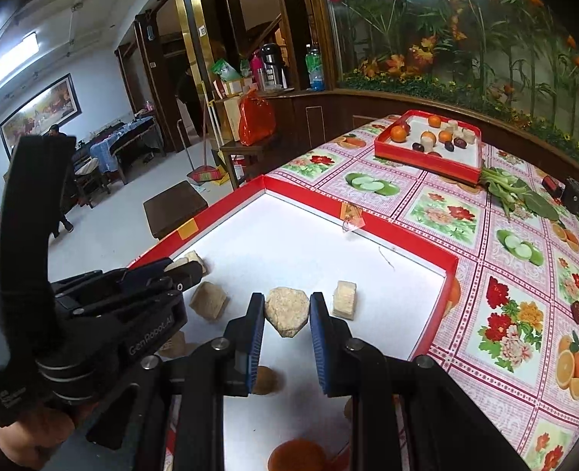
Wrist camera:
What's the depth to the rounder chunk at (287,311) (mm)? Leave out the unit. 108
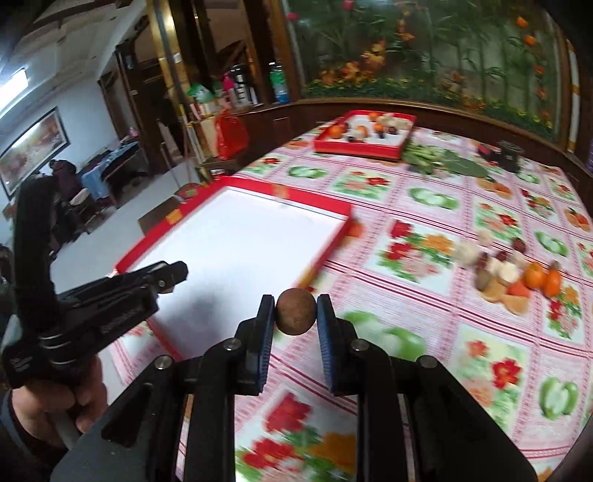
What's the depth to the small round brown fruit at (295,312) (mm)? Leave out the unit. 105
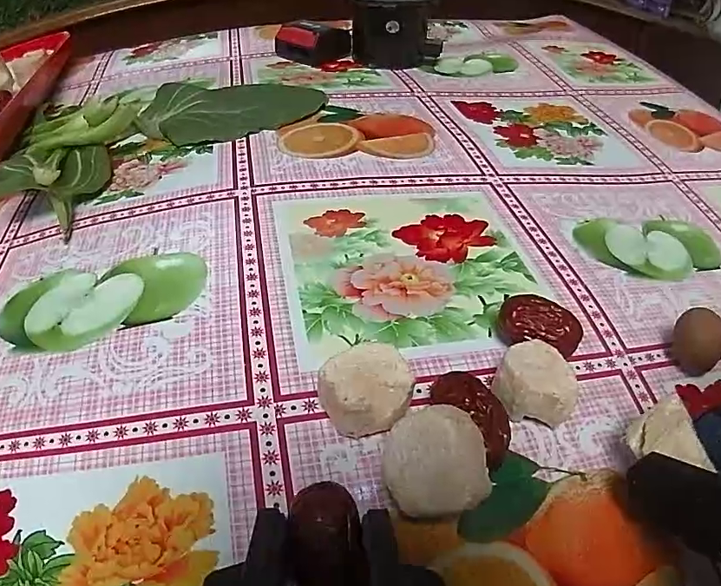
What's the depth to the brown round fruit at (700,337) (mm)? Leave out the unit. 136
